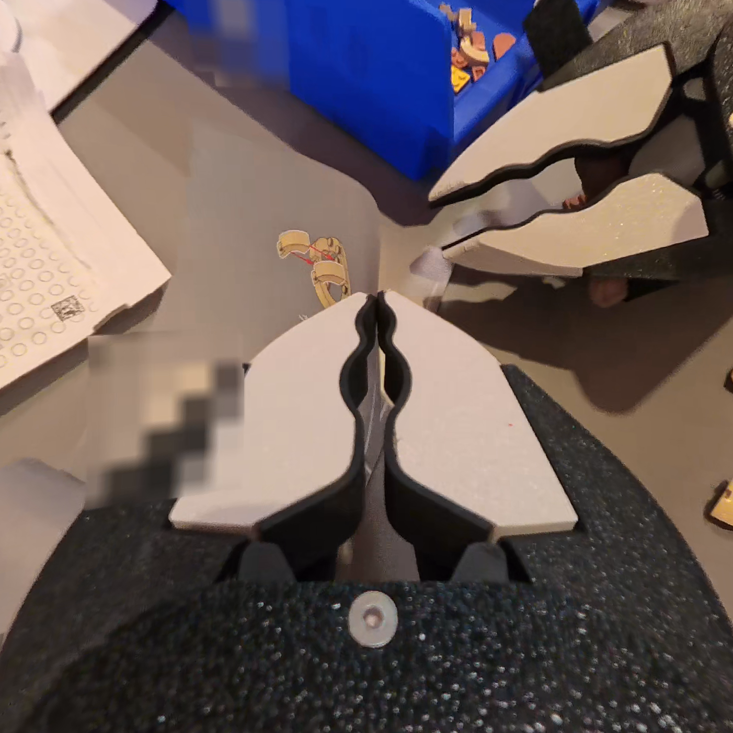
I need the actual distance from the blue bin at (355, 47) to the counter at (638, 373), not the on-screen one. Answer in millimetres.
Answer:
Somewhere around 208 millimetres.
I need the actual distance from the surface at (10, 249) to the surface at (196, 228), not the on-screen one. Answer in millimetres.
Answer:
Somewhere around 90 millimetres.
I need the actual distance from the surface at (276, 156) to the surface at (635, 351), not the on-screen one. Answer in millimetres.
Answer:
Somewhere around 227 millimetres.
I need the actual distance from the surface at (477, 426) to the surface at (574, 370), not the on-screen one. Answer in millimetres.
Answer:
Somewhere around 159 millimetres.
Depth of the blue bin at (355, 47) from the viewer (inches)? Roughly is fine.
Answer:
Maybe 7 inches.
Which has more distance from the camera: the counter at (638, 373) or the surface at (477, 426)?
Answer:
The counter at (638, 373) is farther.
